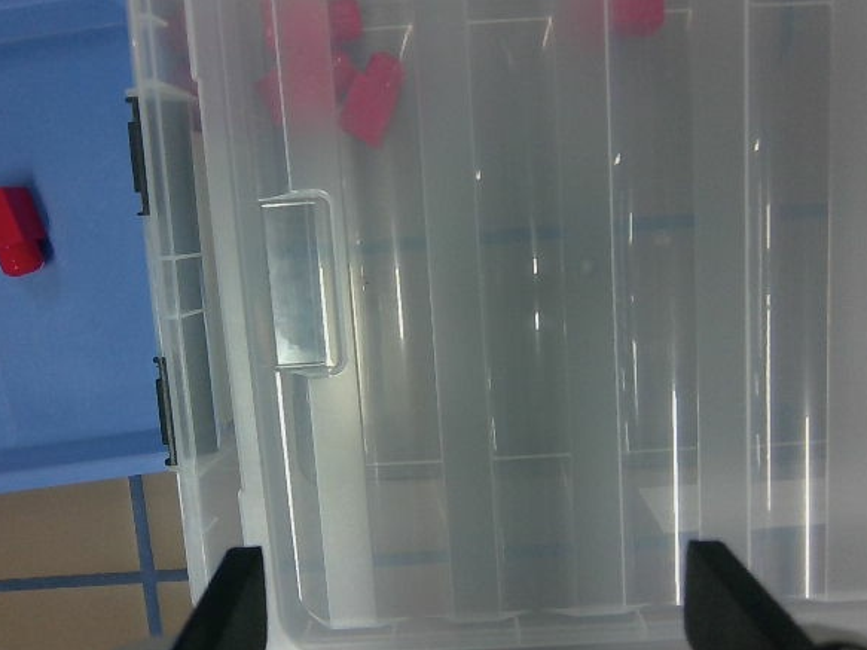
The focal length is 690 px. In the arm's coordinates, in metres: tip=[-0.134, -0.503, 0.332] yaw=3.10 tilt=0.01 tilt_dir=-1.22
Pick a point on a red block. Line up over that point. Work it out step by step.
Red block: at (2, 214)
Going straight down, the gripper lands at: (440, 344)
Offset right in the image ≈ -0.287 m
Offset up in the image ≈ 0.097 m
Image right, in the arm's axes = (cos(yaw), sin(yaw)) = (cos(3.10), sin(3.10)) = (-0.999, 0.042)
Image up, in the arm's axes = (-sin(yaw), cos(yaw)) = (-0.042, -0.999)
Move = offset right × image right + offset up × image up = -0.287 × (-0.999, 0.042) + 0.097 × (-0.042, -0.999) = (0.283, -0.109) m
New position = tip + move = (-0.134, -0.503) + (0.283, -0.109) = (0.149, -0.612) m
Distance to move = √(0.283² + (-0.109)²) = 0.303 m
Lined up before the move (within 0.02 m)? 0.303 ≥ 0.02, so no
